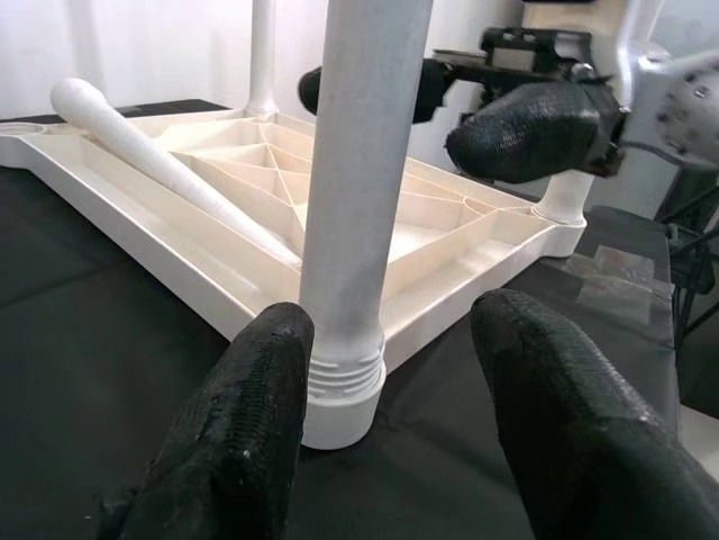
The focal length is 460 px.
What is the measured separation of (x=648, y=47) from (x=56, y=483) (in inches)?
13.96

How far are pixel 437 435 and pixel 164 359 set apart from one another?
0.564 ft

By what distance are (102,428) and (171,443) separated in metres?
0.216

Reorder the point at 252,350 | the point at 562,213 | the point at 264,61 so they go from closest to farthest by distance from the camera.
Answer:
the point at 252,350 < the point at 562,213 < the point at 264,61

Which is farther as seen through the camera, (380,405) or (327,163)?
(380,405)

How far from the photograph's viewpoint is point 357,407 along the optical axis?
23.1cm

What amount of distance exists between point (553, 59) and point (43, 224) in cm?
42.1

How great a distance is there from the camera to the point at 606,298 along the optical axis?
1.399ft

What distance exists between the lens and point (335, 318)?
0.211m

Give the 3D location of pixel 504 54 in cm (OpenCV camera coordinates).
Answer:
(6.6, -9.8, 21.3)

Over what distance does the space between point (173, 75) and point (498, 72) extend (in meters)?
0.774

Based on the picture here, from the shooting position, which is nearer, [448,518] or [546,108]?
[546,108]

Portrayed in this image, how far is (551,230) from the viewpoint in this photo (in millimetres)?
464

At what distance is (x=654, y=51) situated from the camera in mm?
233

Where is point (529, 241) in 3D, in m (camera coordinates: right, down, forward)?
(0.156, -0.023, 0.428)

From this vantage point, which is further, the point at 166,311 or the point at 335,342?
the point at 166,311

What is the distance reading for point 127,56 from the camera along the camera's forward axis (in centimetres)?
74.8

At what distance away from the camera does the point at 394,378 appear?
0.983ft

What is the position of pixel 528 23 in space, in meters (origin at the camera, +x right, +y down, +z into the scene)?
(0.084, -0.122, 0.230)

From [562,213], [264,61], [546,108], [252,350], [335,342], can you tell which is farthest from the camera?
[264,61]

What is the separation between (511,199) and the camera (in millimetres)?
491

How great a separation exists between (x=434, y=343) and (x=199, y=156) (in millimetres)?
313

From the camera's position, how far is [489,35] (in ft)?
0.721
